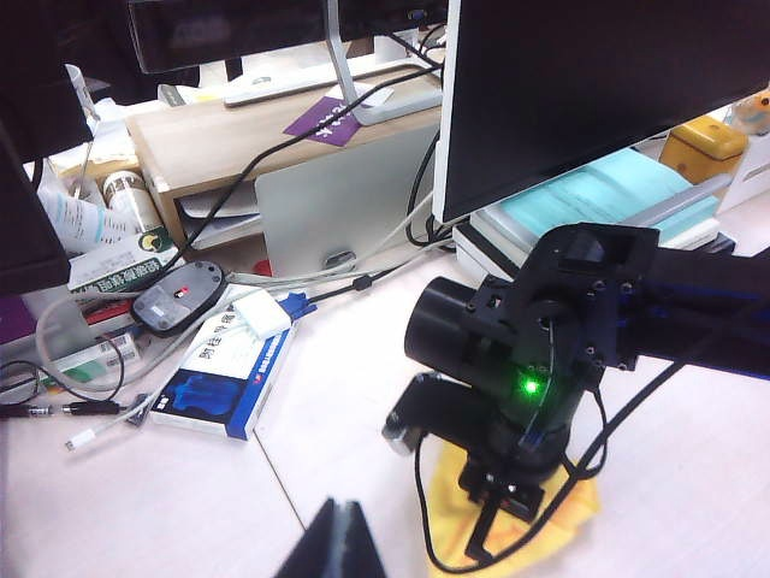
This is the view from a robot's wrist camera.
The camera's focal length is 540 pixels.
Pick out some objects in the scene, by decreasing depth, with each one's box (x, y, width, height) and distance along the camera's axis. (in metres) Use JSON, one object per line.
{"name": "white bottle", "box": [102, 171, 60, 61], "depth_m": 0.727}
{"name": "yellow box", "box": [659, 116, 89, 68], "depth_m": 0.723}
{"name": "purple card", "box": [284, 96, 77, 51], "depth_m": 0.708}
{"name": "wooden monitor stand", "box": [126, 75, 314, 171], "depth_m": 0.676}
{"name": "silver laptop", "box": [255, 125, 183, 151], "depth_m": 0.643}
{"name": "computer monitor", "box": [129, 0, 317, 72], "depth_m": 0.601}
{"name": "white cable adapter", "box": [232, 290, 59, 51], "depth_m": 0.599}
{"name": "blue white box", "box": [150, 308, 146, 132], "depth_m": 0.552}
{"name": "black pen", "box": [0, 405, 54, 14], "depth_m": 0.544}
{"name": "computer monitor", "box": [0, 0, 91, 296], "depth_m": 0.531}
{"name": "purple card", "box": [0, 296, 36, 48], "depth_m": 0.509}
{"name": "computer monitor", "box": [433, 0, 337, 222], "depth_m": 0.461}

